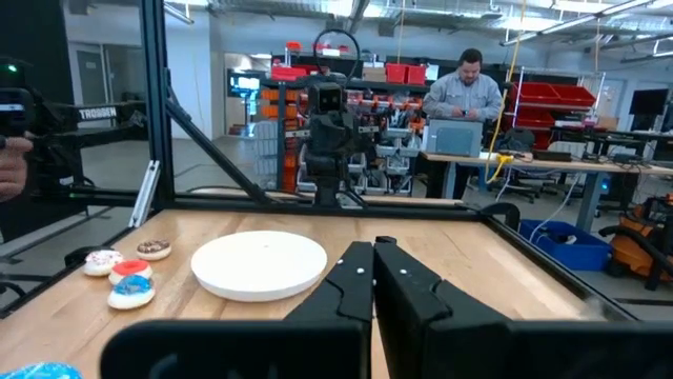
Compared with panning left, does panning the camera right carry less or more chance of the blue donut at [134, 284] blocking the middle of the view?
A: less B: more
A: less
Does a leftward nudge carry the blue donut away from the centre or toward the centre of the image?
A: toward the centre B: away from the centre
B: away from the centre
